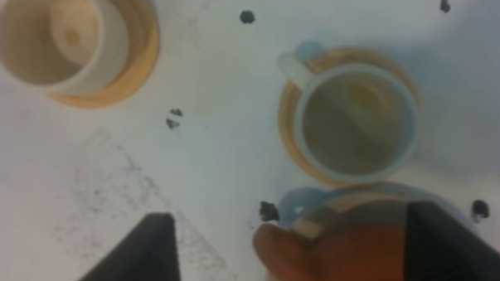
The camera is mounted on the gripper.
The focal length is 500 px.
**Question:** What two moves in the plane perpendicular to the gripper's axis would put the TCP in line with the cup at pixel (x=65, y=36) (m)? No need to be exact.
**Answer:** Roughly 0.10 m to the left and 0.00 m up.

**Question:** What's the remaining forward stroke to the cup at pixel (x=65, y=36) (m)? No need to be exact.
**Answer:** 0.16 m more.

